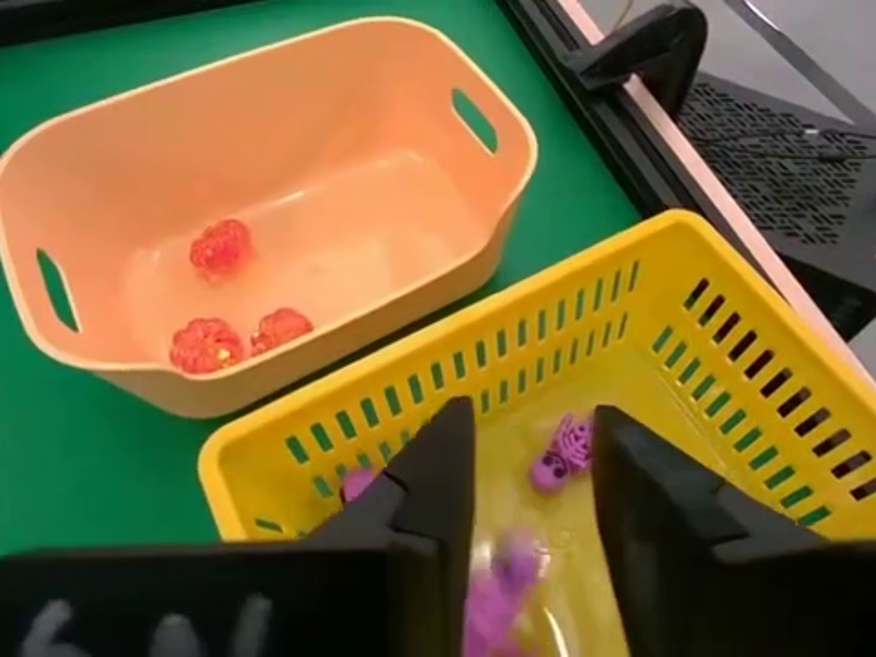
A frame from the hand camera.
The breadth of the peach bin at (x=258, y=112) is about 15.5 centimeters.
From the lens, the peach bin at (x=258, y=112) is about 22.1 centimeters away.
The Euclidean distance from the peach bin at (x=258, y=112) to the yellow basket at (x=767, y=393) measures 20.1 centimeters.
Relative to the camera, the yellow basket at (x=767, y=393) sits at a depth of 17.7 centimeters.
